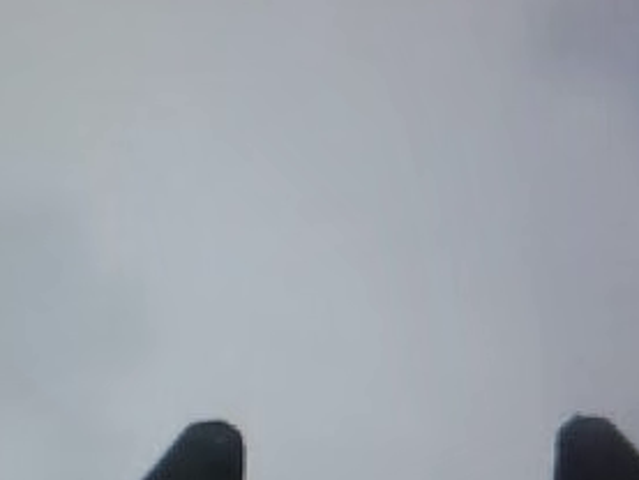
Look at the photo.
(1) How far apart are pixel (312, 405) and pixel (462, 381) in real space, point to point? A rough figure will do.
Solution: 5 cm
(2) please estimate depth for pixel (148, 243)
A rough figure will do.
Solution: 36 cm
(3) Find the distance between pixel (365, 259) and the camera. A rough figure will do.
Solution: 35 cm
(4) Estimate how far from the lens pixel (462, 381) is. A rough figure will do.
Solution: 34 cm
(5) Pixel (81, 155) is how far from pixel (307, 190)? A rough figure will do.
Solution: 7 cm
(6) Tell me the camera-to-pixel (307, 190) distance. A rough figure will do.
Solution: 35 cm
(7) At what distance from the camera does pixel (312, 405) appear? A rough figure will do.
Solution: 35 cm
